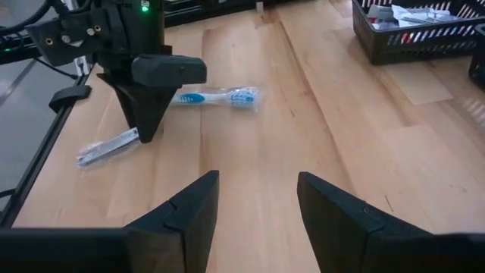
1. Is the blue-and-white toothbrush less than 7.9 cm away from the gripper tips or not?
Nope.
